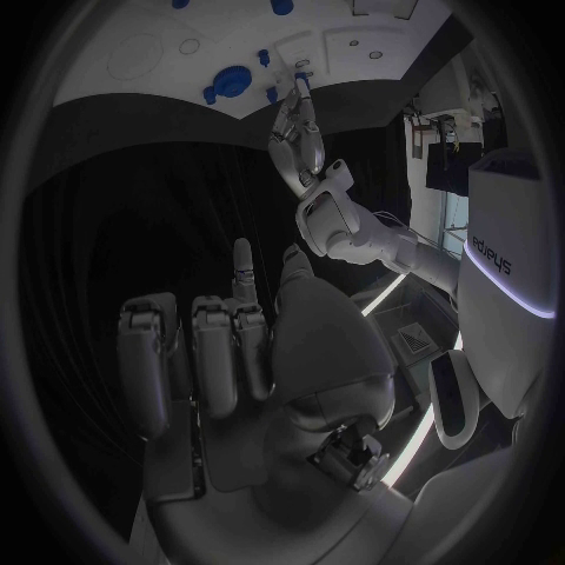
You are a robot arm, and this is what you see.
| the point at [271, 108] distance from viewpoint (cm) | 30.1 |
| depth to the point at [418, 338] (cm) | 206.3 |
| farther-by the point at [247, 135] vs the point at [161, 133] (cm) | 22.1 |
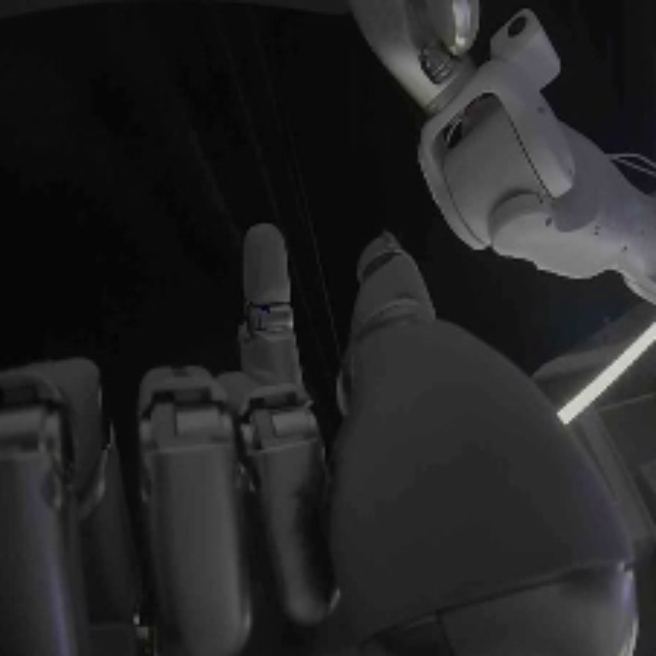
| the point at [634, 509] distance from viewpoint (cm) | 196.8 |
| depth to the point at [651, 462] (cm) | 205.7 |
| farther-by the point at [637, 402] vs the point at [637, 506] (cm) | 34.0 |
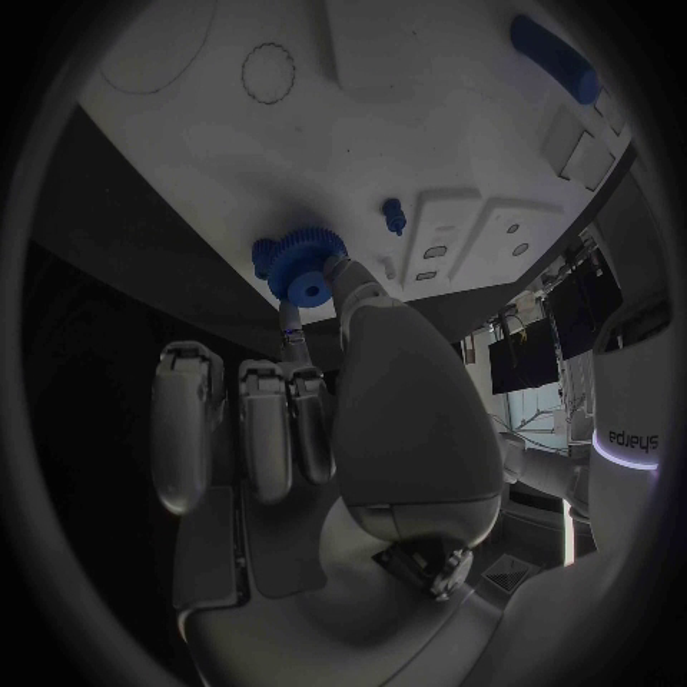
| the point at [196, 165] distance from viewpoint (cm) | 7.1 |
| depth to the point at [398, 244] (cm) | 16.1 |
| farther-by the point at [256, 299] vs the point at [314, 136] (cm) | 13.6 |
